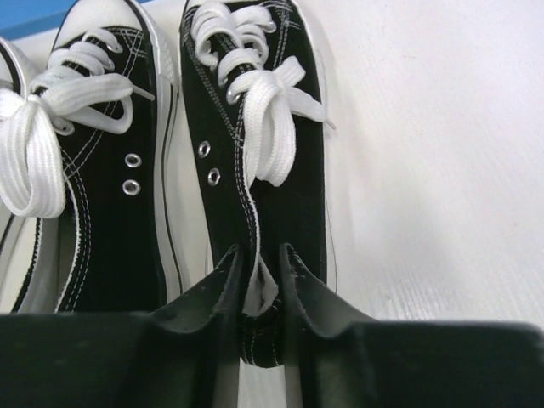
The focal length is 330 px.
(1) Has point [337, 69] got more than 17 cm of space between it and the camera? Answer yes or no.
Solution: yes
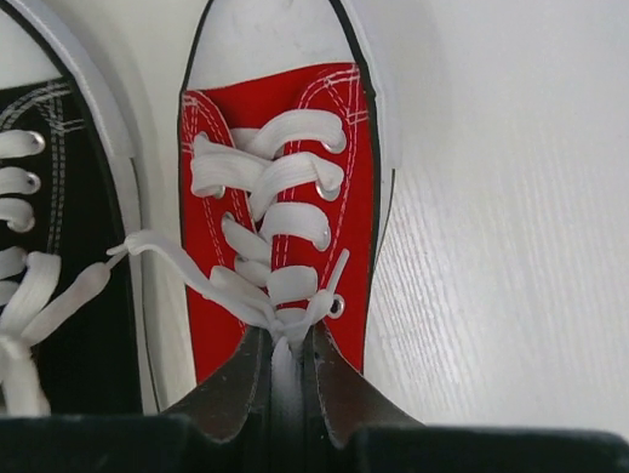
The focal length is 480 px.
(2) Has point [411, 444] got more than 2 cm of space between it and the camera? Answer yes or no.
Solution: yes
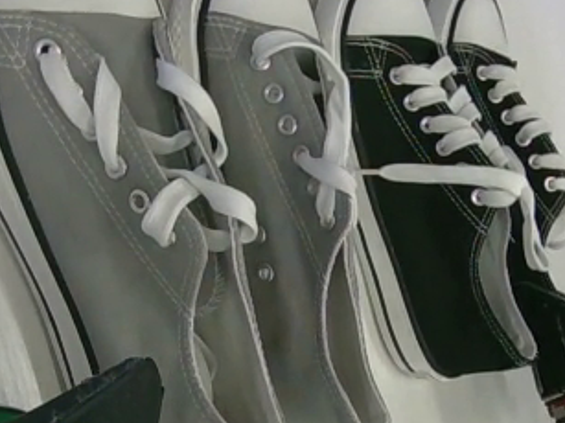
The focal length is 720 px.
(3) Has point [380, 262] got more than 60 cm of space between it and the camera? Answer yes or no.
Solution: no
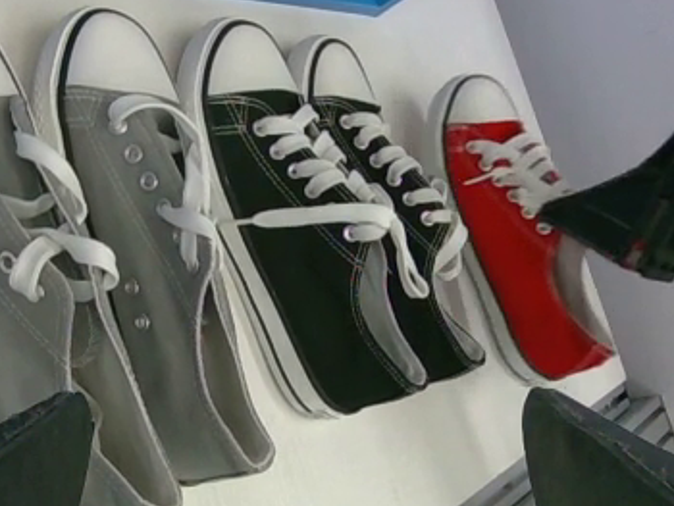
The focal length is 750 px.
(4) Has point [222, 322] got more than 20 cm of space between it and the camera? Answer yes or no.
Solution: yes
